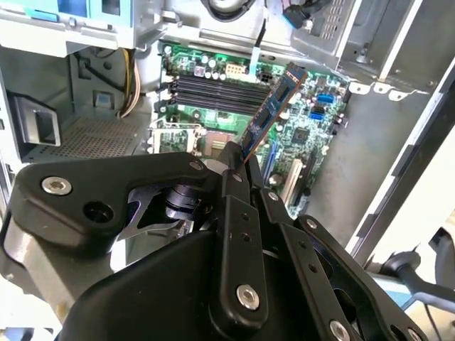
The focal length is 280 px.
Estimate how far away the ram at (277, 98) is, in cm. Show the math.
True size ≈ 4.7 cm
Endpoints: (242, 149), (299, 68)
Apparent size = sqrt((299 - 242)^2 + (149 - 68)^2) = 99 px
Depth = focal length * true size / apparent size = 280 * 4.7 / 99 = 13.3 cm
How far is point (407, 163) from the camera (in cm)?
24.5
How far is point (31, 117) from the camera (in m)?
0.21
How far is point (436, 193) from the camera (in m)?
0.49
